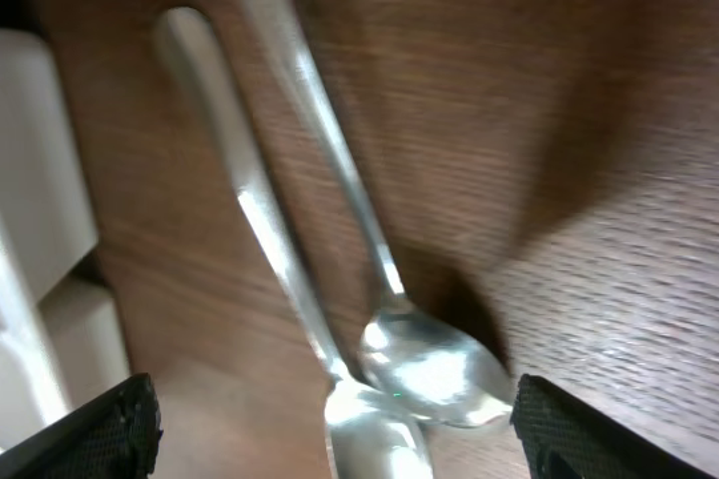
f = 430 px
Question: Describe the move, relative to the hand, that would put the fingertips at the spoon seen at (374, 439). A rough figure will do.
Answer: Right 15 mm, down 68 mm, forward 47 mm.

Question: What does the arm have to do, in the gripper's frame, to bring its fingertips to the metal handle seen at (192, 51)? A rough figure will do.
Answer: Left 40 mm, up 69 mm, forward 60 mm.

